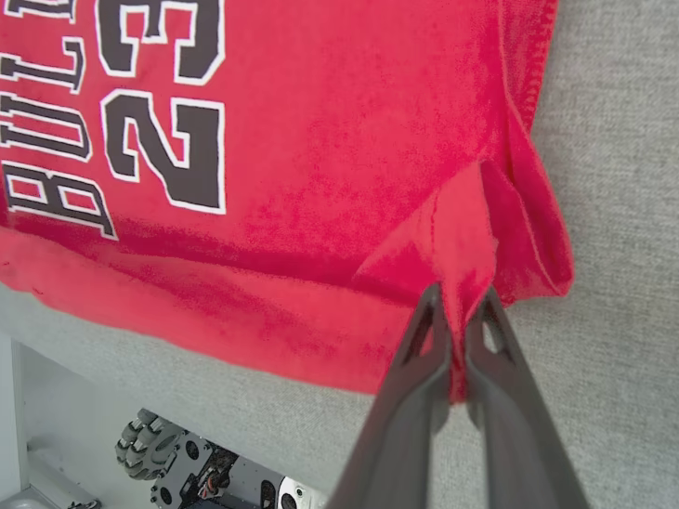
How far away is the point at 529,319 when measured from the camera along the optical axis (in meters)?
0.134

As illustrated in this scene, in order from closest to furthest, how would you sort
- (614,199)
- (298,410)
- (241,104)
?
(614,199) < (241,104) < (298,410)

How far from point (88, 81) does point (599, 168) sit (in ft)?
0.758

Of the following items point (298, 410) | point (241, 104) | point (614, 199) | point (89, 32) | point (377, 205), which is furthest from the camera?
point (89, 32)

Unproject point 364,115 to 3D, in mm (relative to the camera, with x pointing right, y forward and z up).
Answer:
(9, 156, 47)

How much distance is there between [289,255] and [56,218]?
160mm

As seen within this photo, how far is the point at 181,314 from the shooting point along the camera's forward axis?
20.3cm

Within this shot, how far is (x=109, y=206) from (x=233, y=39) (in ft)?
0.360

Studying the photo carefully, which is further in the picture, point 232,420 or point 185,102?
point 232,420

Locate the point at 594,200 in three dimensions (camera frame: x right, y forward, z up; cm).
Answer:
(7.1, 11.8, 1.6)

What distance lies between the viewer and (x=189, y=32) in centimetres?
19.5

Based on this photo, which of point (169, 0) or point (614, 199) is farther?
point (169, 0)

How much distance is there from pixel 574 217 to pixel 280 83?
114mm

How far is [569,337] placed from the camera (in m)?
0.127

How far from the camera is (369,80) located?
6.02 inches

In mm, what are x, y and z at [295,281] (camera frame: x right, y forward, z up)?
(-16, 181, -10)

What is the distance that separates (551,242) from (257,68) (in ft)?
0.405

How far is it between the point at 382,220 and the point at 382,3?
0.069 meters

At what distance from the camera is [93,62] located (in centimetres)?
23.5

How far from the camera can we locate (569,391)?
0.129 meters

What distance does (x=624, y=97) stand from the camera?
0.361 ft

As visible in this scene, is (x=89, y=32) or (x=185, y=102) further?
(x=89, y=32)

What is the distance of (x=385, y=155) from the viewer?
153 mm
